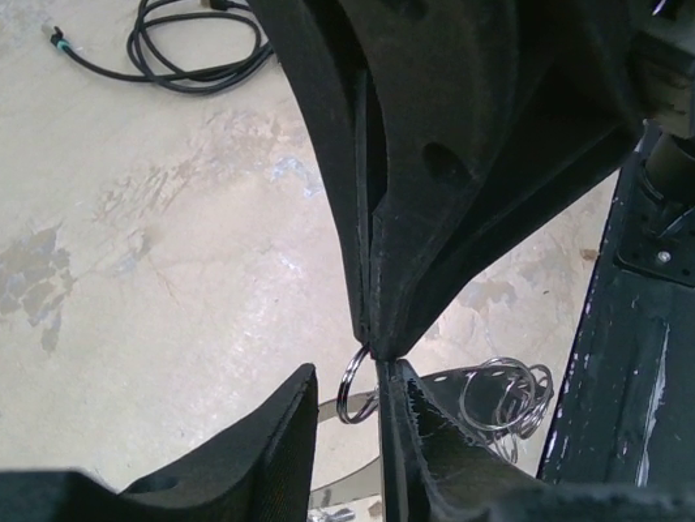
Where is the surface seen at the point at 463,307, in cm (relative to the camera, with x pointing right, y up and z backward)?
(9.2, -3.6, -43.5)

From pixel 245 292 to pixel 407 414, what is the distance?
35.7 cm

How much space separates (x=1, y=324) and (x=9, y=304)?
1.7cm

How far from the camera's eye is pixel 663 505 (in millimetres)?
32

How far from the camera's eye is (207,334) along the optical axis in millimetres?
436

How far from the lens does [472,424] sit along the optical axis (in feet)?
1.279

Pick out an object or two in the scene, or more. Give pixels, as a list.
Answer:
- silvery crescent keyring (347, 496)

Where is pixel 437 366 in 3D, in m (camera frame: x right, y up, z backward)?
(0.067, -0.078, -0.413)

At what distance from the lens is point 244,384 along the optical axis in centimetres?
41.4

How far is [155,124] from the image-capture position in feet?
1.811

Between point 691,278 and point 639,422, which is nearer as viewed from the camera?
point 639,422

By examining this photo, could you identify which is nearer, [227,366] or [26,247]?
[227,366]

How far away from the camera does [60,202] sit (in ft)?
1.671

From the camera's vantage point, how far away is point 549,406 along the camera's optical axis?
1.285 feet

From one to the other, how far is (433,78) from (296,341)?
37.9 cm

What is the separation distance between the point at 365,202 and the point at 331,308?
348 millimetres

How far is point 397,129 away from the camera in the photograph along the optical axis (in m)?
0.076

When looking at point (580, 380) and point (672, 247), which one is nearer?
point (580, 380)
